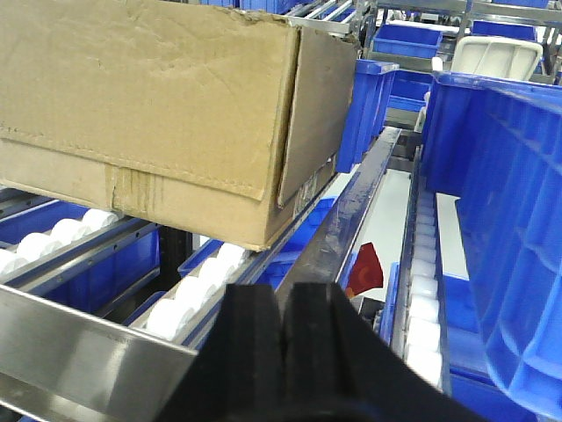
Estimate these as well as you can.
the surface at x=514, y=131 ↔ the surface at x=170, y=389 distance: 13in
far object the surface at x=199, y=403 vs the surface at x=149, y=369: the surface at x=149, y=369
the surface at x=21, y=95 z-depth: 16in
